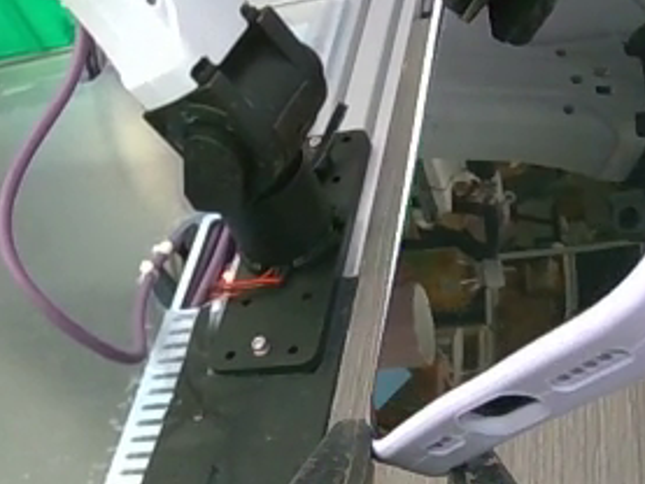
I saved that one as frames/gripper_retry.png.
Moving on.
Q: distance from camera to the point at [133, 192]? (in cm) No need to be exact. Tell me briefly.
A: It's 70 cm away.
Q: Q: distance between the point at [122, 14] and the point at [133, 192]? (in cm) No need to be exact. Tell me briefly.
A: The distance is about 26 cm.
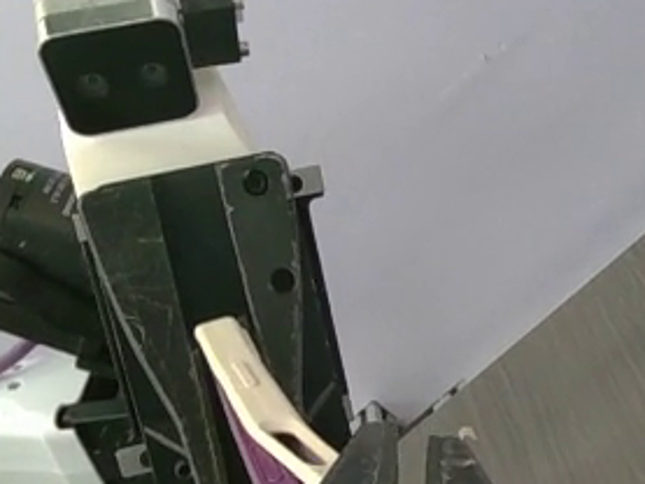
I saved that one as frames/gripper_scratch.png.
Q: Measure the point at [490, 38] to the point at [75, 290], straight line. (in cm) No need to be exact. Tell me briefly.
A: About 43 cm, straight-line.
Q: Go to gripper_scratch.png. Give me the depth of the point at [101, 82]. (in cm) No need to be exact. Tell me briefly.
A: Looks like 29 cm.
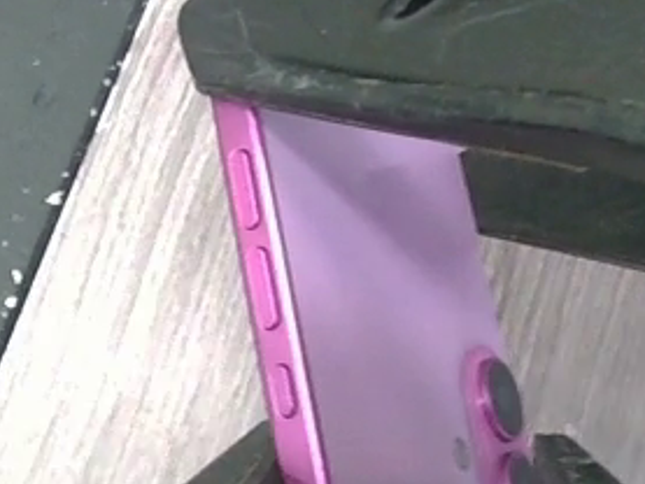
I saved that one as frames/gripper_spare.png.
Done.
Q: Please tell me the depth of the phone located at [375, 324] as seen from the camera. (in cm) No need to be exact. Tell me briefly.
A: Close to 14 cm.
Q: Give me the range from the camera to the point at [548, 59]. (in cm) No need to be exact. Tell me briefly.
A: Roughly 9 cm from the viewpoint.
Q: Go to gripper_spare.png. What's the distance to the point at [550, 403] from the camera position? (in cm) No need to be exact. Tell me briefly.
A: 26 cm from the camera.
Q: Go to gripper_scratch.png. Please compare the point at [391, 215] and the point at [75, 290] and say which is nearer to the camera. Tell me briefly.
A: I'd say the point at [75, 290].
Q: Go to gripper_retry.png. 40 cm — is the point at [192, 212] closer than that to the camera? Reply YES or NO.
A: NO
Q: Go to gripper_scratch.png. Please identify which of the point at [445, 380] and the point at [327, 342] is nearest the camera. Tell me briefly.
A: The point at [327, 342], by the look of it.
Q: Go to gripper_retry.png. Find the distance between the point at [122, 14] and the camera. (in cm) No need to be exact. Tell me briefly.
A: It's 46 cm away.
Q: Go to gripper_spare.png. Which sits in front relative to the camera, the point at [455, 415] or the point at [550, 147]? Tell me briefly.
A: The nearer one is the point at [550, 147].
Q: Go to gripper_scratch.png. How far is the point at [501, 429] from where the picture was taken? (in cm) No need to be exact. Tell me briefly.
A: It's about 68 cm away.
